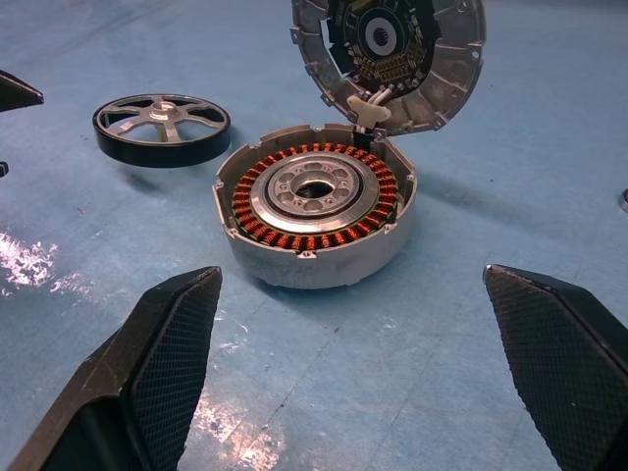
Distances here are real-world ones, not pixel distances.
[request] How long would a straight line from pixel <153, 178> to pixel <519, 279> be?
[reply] ~23.8 centimetres
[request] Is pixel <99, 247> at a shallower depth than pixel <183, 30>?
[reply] yes
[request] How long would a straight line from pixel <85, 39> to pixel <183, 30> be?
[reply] ~12.1 centimetres
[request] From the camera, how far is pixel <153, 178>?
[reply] ~26.2 centimetres
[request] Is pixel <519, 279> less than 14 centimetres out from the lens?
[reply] yes
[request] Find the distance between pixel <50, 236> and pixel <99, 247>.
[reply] ~3.4 centimetres
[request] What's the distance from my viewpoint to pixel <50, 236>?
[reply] ~22.6 centimetres
